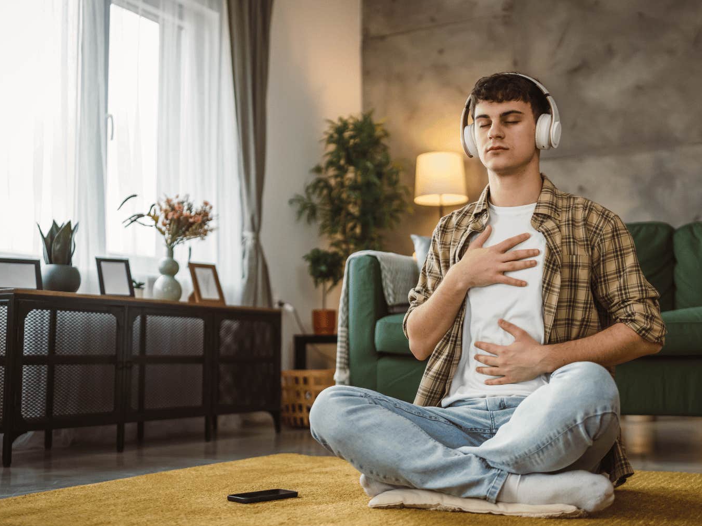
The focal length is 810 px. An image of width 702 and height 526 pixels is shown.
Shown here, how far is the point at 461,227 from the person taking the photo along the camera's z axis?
1.65 meters

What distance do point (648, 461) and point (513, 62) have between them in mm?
3232

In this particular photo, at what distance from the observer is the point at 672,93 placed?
4.56 meters

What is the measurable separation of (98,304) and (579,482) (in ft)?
6.78

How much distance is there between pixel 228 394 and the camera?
11.6 ft

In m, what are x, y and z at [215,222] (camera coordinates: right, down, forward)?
(-0.70, -0.21, 4.21)

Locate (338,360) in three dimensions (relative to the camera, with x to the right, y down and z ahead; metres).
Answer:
(-0.05, 0.38, 3.14)

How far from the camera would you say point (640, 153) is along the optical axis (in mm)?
4626

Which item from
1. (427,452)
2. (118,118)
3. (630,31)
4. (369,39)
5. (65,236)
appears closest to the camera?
(427,452)

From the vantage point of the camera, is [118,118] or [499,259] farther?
[118,118]

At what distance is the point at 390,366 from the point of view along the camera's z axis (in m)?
3.02

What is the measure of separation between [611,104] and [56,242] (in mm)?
3266

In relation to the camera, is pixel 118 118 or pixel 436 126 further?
pixel 436 126

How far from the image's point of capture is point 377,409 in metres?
1.42

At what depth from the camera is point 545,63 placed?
498cm

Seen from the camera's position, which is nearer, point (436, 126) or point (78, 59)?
point (78, 59)

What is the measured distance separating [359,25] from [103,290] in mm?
3170

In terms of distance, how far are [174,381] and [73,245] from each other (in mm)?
667

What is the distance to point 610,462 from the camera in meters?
1.52

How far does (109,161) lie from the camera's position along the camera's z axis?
3630 mm

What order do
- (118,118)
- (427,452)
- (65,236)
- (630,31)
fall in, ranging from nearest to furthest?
(427,452), (65,236), (118,118), (630,31)

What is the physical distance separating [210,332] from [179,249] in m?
0.64

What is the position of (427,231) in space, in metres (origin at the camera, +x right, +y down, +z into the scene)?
(0.50, -0.20, 5.25)
